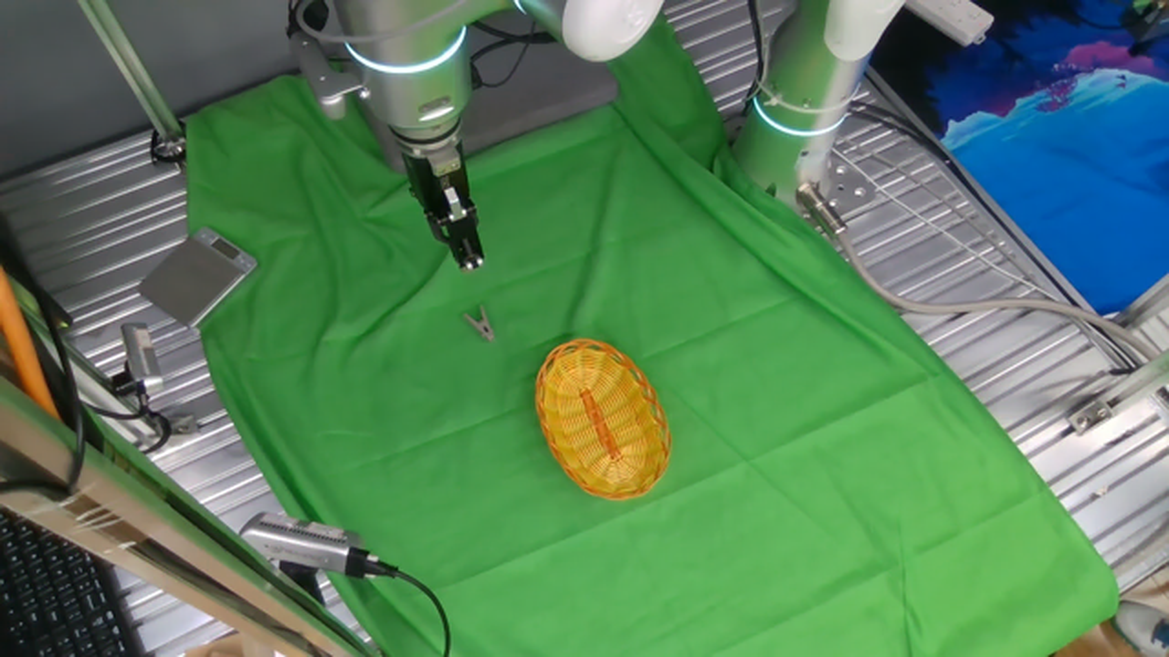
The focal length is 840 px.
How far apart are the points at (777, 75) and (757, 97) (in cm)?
6.5
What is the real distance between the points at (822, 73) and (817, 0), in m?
0.104
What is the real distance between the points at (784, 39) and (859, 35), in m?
0.091
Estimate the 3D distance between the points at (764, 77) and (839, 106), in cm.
10.0
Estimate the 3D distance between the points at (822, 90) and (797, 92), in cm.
3.0
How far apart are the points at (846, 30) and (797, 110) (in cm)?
14.2
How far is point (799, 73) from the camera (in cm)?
100.1
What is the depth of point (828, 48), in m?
0.953
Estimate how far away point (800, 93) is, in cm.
102.4
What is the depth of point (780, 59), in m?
1.009
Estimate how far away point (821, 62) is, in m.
0.975
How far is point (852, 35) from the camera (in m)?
0.931
